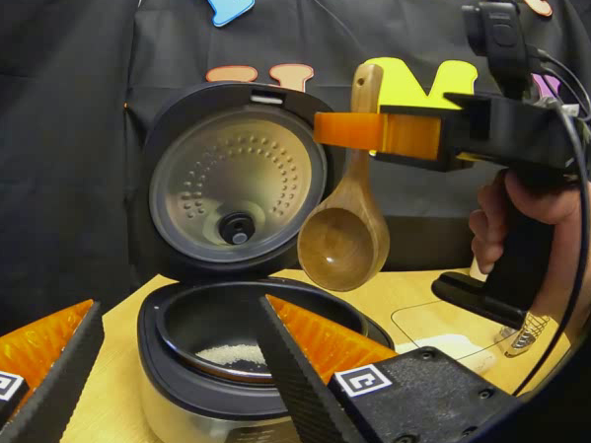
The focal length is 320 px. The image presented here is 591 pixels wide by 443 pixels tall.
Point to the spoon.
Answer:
(343, 242)

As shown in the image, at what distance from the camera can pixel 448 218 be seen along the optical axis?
0.77 m

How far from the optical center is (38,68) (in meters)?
0.53

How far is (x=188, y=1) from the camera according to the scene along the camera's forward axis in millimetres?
764

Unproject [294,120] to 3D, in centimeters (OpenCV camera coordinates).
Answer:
(0.3, -10.4, 28.0)

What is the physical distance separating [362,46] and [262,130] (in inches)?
25.37

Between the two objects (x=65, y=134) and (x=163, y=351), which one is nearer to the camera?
(x=163, y=351)

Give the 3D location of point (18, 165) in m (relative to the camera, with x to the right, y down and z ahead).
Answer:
(-0.705, -0.145, 0.560)

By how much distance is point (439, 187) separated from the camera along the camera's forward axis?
0.76m

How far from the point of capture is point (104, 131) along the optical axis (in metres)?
0.75

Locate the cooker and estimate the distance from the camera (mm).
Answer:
(185,397), 169 mm

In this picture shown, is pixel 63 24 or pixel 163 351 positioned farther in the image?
pixel 63 24

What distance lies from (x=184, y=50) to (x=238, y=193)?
786 mm

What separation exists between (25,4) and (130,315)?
0.94 metres

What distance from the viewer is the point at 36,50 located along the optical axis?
1.620 ft

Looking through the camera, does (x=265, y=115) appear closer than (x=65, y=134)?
Yes

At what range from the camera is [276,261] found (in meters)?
0.38

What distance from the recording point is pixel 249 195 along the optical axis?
0.32 meters

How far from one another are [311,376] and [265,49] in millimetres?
917
